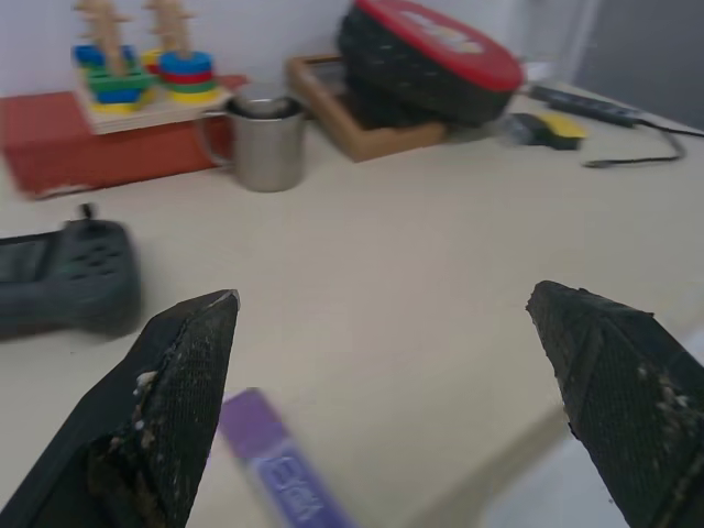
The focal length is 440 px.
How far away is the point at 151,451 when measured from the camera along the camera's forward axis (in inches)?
2.36

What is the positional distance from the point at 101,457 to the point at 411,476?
0.592 ft

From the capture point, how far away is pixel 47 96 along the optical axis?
1.370ft

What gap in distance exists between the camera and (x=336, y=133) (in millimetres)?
475

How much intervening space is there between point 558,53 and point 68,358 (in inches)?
29.75

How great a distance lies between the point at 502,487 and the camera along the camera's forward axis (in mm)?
204

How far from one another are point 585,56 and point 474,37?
0.424 meters

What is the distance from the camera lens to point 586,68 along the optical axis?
814mm

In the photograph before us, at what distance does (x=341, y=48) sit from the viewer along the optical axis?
1.409ft

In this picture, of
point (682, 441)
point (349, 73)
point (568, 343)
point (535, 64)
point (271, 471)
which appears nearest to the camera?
point (682, 441)

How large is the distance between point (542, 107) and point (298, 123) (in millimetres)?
425

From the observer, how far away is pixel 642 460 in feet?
0.215

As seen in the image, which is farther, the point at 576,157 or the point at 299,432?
the point at 576,157

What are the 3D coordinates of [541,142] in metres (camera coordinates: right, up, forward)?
(0.227, 0.148, 0.517)

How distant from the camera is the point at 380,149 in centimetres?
46.1

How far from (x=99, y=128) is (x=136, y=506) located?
386mm

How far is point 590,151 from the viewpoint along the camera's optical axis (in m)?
0.518

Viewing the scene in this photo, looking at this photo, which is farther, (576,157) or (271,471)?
(576,157)

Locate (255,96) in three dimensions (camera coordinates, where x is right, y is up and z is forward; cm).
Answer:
(-8.4, 14.8, 37.5)

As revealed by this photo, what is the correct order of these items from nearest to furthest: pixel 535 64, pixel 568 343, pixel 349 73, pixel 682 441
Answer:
pixel 682 441 < pixel 568 343 < pixel 349 73 < pixel 535 64

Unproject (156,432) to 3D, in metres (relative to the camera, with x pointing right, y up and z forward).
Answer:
(-0.028, -0.024, 0.062)

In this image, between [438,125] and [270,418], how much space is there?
1.240 ft

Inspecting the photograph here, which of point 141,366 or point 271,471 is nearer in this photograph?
point 141,366
